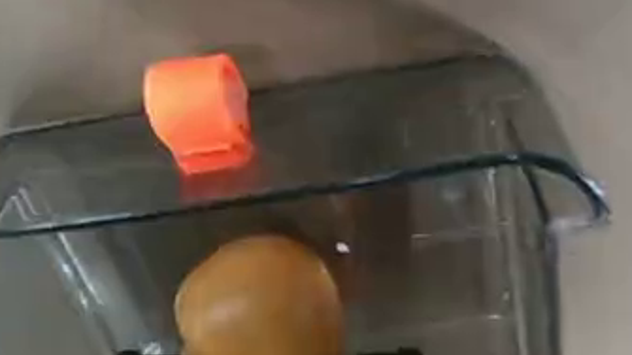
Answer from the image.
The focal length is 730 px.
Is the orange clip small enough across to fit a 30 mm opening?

yes

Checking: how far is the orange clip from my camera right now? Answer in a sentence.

The distance between the lens and the orange clip is 127 mm.

